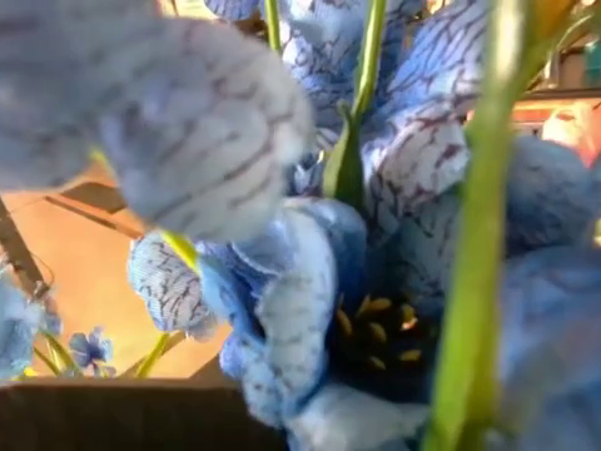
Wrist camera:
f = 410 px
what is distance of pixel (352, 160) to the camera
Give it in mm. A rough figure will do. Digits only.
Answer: 88
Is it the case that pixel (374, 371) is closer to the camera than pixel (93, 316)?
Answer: Yes.
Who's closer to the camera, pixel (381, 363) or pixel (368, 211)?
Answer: pixel (381, 363)
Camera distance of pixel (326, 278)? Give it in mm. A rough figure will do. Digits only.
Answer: 71
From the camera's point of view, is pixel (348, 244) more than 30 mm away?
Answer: Yes.
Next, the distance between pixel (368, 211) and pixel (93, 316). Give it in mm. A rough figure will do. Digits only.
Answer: 2568
